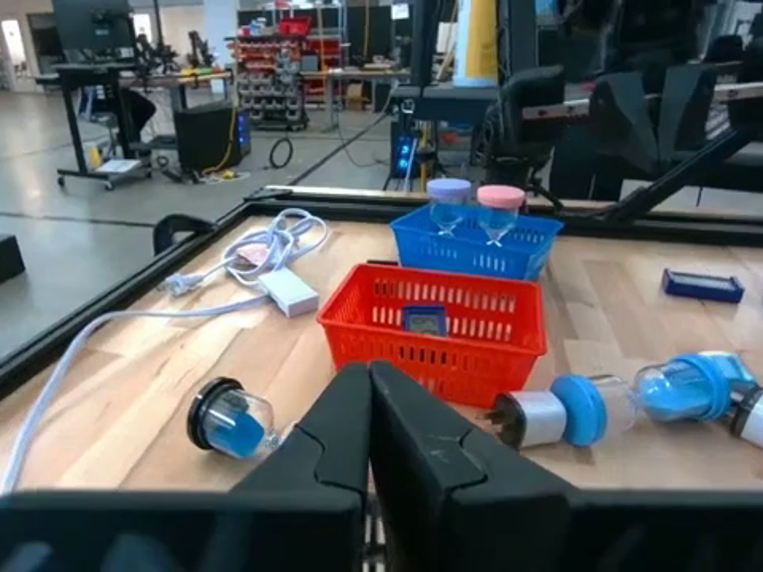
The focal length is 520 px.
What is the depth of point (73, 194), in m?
4.155
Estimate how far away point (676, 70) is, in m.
0.342
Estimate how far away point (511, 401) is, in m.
0.318
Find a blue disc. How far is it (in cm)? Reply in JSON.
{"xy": [576, 391], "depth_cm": 31.2}
